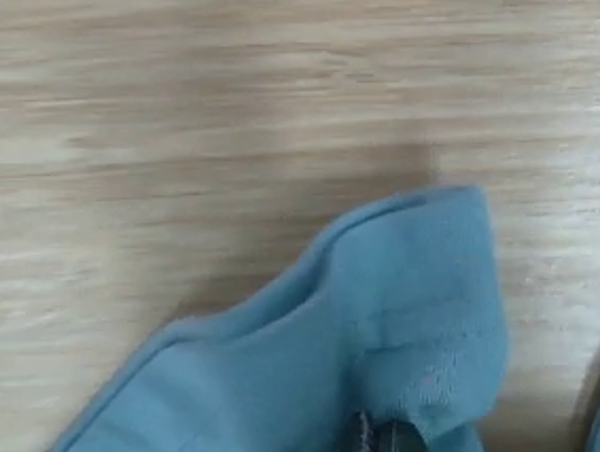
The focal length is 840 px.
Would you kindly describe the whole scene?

A piece of blue-teal fabric with folded, seamed edges lies on a light surface with a wood-grain pattern. Dark gripper tips are visible at the bottom edge, against the fabric. A small portion of similarly coloured material appears at the lower right edge.

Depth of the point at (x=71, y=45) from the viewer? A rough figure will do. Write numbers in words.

fifteen centimetres

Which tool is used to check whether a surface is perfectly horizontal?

A spirit level.

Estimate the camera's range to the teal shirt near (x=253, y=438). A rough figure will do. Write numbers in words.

fifteen centimetres

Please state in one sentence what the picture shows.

The picture shows a close view of blue-teal fabric on a wood-grain surface, with dark gripper tips at the bottom edge.

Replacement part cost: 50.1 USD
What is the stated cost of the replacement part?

The replacement part costs 50.1 USD.

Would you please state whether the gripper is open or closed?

Closed, or nearly so.

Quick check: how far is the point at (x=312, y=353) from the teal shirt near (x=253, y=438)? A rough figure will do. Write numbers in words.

two centimetres

